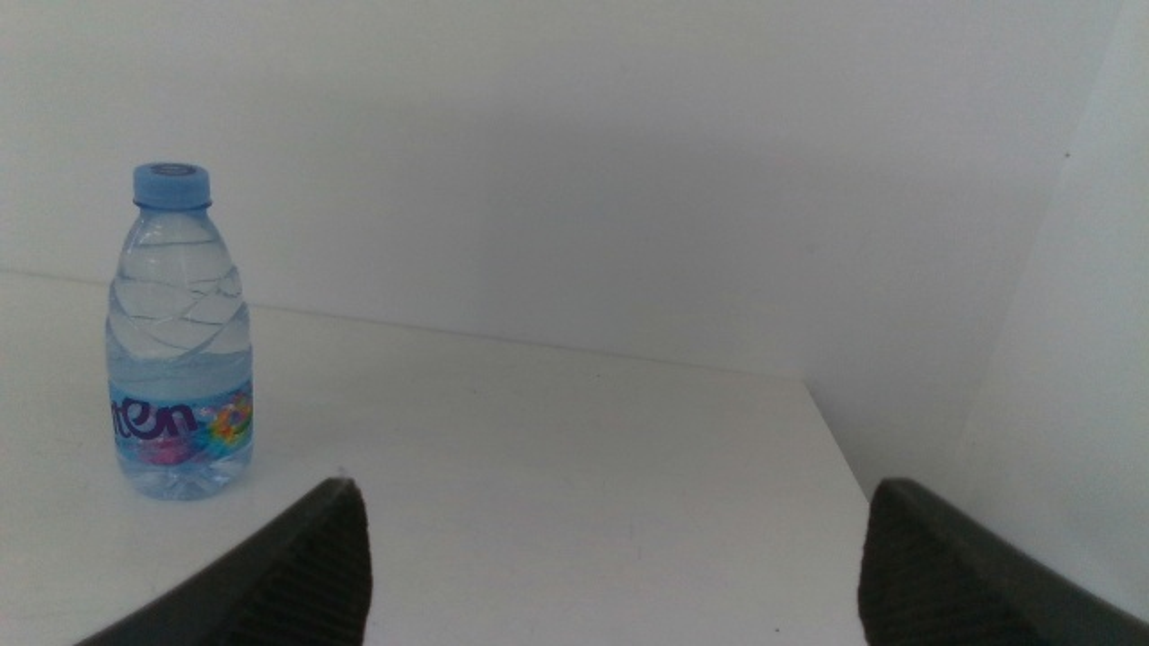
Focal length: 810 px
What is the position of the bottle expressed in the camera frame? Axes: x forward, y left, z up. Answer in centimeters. 38.1, 18.0, -0.6
